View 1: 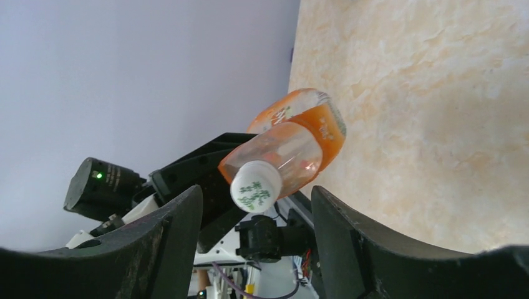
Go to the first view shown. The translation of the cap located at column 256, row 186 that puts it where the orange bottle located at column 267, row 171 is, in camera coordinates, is 1 centimeter right, 1 centimeter up and 0 centimeters forward.
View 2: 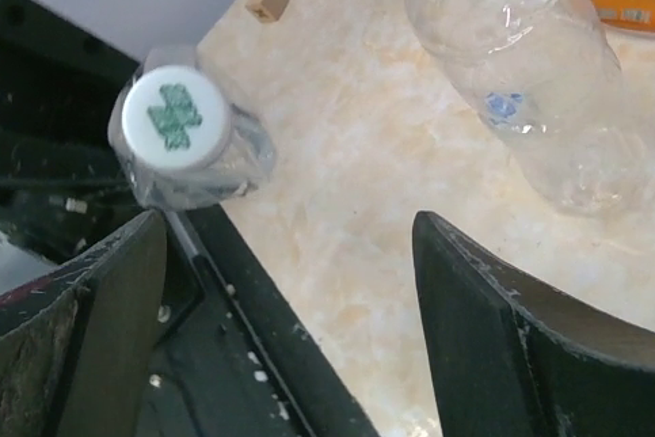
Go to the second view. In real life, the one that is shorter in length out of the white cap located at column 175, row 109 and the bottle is the white cap.
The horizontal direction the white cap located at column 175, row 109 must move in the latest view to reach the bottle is right.
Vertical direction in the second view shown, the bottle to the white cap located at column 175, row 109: down.
